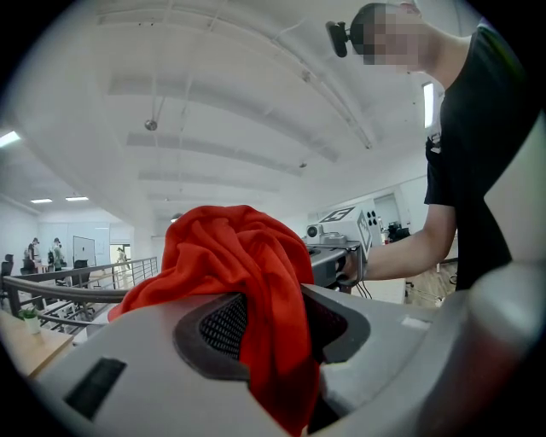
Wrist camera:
Query: Would you say pixel (374, 176) sits under 5m away from the camera?
Result: Yes.
Query: Give the 3D distance separating pixel (374, 176) and pixel (269, 183).
Result: 3.93m.
Query: Let me check the distance from pixel (200, 115) to pixel (169, 181).
Result: 2.68m.
Query: Report the depth value at pixel (213, 162).
Result: 3.52m.
Query: What depth would a depth sensor at the camera report for pixel (169, 181)?
Result: 3.58m.
Query: In this image, is pixel (269, 183) over 7m away from the camera?
Result: No.
Query: Give me the direct distance from pixel (386, 199) to pixel (213, 162).
Result: 6.86m.
Query: what is distance of pixel (234, 142) to the camera
Result: 3.02m.
